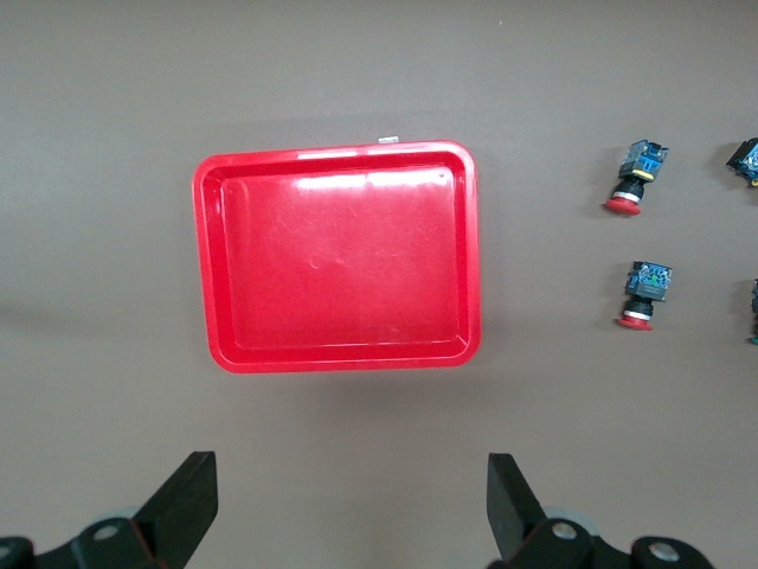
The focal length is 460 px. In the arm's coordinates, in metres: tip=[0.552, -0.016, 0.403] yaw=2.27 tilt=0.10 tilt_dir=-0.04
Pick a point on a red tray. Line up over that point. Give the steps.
Red tray: pixel (338, 151)
Going straight down, the gripper lands at: (397, 285)
Gap right in the picture ≈ -0.066 m
Gap up in the picture ≈ 0.160 m
Picture right, in the arm's axes = (cos(yaw), sin(yaw)) = (cos(2.27), sin(2.27)) = (-0.644, 0.765)
Picture up, in the arm's axes = (-sin(yaw), cos(yaw)) = (-0.765, -0.644)
Move = gap right × picture right + gap up × picture up = -0.066 × (-0.644, 0.765) + 0.160 × (-0.765, -0.644) = (-0.080, -0.154) m
Target = tip + move = (0.552, -0.016) + (-0.080, -0.154) = (0.472, -0.170) m
Length of the move = √((-0.080)² + (-0.154)²) = 0.174 m
Lined up already (within 0.02 m)? 0.174 ≥ 0.02, so no
